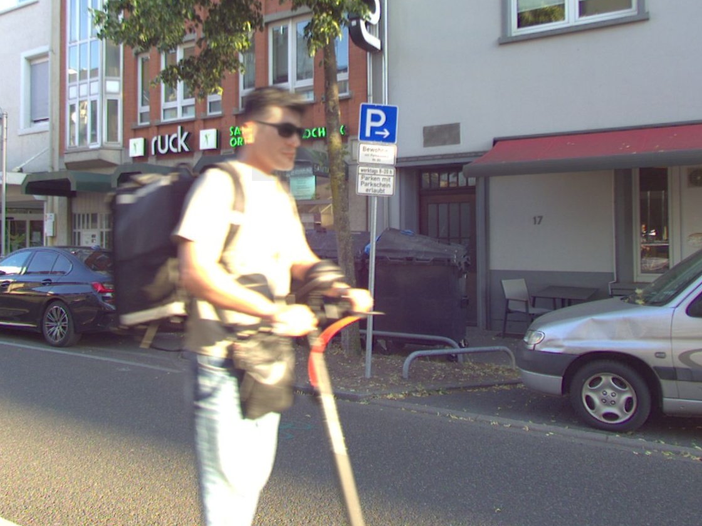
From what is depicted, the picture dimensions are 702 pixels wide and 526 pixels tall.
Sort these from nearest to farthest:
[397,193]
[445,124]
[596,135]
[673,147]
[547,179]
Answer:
[397,193] < [673,147] < [596,135] < [547,179] < [445,124]

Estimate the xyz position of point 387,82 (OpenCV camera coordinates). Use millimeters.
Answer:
(642, -3105, 11019)

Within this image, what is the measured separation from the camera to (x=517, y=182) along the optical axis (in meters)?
10.2

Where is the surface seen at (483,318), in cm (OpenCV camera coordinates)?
(213, 86, 1060)

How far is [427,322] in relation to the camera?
804 cm

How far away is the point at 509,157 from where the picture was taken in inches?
348

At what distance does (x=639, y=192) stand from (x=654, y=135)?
3.80 feet

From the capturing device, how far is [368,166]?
672 cm

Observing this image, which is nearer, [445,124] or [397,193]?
[397,193]

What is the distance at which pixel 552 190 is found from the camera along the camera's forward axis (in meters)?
9.93

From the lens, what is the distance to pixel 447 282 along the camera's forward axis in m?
8.01

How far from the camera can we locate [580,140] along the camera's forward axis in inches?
364

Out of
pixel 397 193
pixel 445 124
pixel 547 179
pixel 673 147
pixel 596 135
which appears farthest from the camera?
pixel 445 124

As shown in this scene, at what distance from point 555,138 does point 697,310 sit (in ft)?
16.6

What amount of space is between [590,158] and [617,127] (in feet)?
5.99

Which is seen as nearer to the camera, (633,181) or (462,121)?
(633,181)

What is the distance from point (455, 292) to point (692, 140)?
3318mm

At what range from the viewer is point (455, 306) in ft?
26.2

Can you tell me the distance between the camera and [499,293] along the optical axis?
408 inches

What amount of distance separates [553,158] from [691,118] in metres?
2.51

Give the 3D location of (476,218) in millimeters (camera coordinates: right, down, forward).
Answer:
(2079, -737, 10753)

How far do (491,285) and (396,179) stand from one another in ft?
13.7

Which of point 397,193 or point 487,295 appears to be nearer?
point 397,193
